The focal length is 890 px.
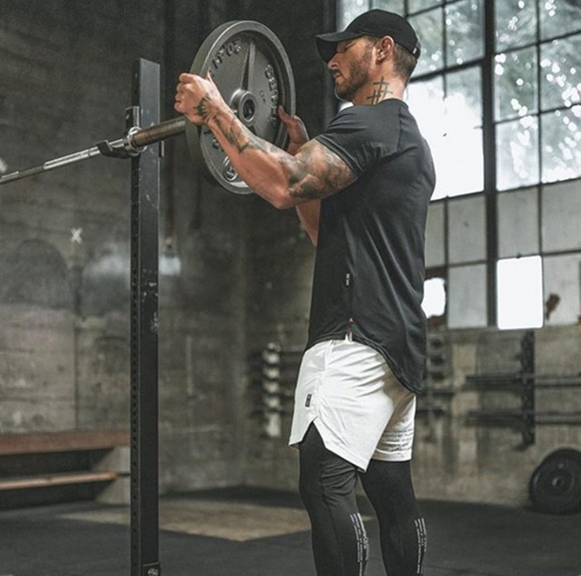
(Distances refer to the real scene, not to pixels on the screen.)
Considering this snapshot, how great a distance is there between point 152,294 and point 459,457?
402 cm

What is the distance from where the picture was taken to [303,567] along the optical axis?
136 inches

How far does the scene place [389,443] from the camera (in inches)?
62.2

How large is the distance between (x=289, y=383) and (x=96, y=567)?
130 inches

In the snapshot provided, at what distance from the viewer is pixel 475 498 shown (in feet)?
18.5

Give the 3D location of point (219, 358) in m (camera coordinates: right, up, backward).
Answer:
(-0.55, -0.55, -6.91)

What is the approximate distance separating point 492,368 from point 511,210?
3.28 ft

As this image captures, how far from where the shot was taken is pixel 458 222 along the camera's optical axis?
19.3 feet

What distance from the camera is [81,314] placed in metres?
5.94

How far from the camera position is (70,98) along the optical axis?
6016mm

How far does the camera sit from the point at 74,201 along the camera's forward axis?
6.00 meters

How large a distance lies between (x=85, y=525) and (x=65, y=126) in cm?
269

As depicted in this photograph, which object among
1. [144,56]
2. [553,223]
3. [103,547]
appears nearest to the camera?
[103,547]

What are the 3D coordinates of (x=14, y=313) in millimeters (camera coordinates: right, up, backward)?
(-1717, -157, -5574)

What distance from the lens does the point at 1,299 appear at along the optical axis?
5504 millimetres

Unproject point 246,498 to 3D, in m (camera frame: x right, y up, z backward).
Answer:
(-0.30, -1.42, -6.04)

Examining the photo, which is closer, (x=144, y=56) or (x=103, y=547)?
(x=103, y=547)

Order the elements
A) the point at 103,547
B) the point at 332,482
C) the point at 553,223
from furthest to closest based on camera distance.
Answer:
the point at 553,223 → the point at 103,547 → the point at 332,482

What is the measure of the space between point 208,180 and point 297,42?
17.0ft

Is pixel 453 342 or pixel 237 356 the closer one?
pixel 453 342

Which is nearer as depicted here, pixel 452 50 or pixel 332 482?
pixel 332 482

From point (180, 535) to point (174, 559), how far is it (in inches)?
26.4

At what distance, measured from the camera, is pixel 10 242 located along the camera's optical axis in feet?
18.4
